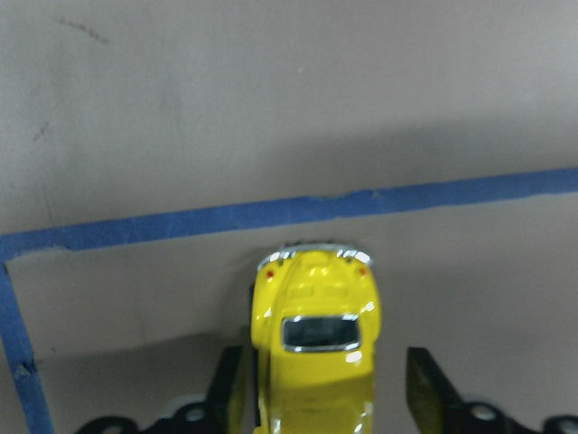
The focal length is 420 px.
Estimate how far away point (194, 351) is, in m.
0.171
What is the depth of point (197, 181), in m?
0.156
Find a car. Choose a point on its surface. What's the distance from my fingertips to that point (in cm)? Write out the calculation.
Where the fingertips would meet: pixel (323, 368), depth: about 16.0 cm
Car: pixel (316, 309), depth: about 14.5 cm
Ahead = object depth - fingertip depth = 14.5 - 16.0 = -1.5 cm
Right of the fingertips: about -0.4 cm
Down from the fingertips: about -2.6 cm
Straight-line distance = sqrt(ahead^2 + right^2 + down^2) = sqrt((-1.5)^2 + (-0.4)^2 + (-2.6)^2) = 3.0 cm
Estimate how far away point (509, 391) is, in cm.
18.6
